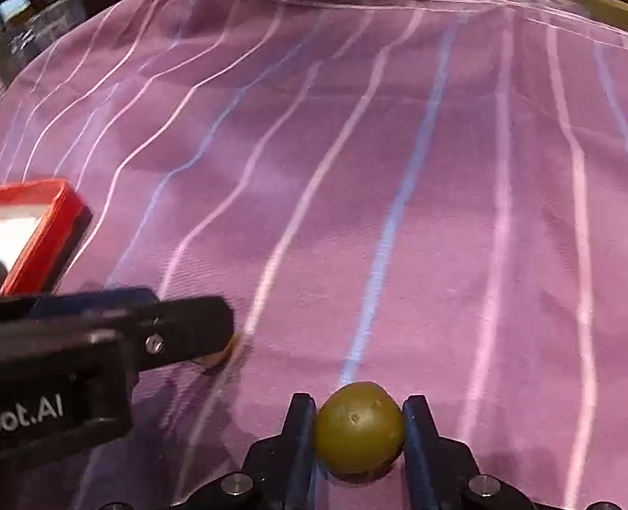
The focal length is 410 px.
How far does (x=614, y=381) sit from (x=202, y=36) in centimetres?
40.4

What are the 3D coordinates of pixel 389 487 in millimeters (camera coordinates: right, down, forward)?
(22, 70, 108)

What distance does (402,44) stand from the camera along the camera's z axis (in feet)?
0.90

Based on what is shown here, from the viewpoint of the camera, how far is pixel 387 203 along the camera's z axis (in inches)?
6.85

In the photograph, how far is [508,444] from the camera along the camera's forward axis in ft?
0.35

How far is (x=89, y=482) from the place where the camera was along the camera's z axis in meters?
0.12

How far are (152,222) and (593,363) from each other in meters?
0.20

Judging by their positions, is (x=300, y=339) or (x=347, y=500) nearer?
(x=347, y=500)

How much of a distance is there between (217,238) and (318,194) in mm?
49

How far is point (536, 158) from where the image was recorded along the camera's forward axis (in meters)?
0.17

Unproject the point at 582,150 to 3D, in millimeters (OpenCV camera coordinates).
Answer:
(134, -58, 172)

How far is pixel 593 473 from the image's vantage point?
9.3 centimetres

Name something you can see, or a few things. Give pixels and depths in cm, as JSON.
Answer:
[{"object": "cloth", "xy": [428, 172], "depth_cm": 18.3}, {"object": "tray", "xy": [53, 219], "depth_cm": 19.0}]

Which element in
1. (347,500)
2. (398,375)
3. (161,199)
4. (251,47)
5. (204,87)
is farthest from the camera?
(251,47)

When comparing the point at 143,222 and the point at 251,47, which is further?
the point at 251,47

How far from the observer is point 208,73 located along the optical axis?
0.30 meters

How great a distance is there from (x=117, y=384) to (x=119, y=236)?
16.1 cm

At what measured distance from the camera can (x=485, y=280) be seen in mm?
141
